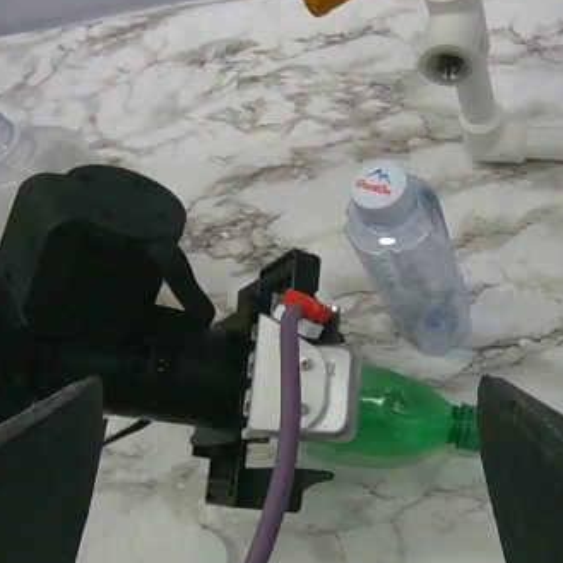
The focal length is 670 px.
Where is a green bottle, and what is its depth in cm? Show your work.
Position in the image: (404, 423)
Opposite edges: (401, 459), (406, 377)
Size in pixels = √((406 - 401)² + (459 - 377)²) = 82 px
Real size ≈ 5.5 cm
Distance from the camera = focal length × real size / size in pixels = 670 × 5.5 / 82 = 44.9 cm
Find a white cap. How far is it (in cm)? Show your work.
Position in the image: (382, 194)
Opposite edges: (367, 163), (396, 221)
Size in pixels = √((396 - 367)² + (221 - 163)²) = 65 px
Real size ≈ 3.5 cm
Distance from the camera = focal length × real size / size in pixels = 670 × 3.5 / 65 = 36.1 cm
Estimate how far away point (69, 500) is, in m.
0.129
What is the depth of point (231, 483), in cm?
38.0
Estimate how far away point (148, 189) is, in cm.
31.4
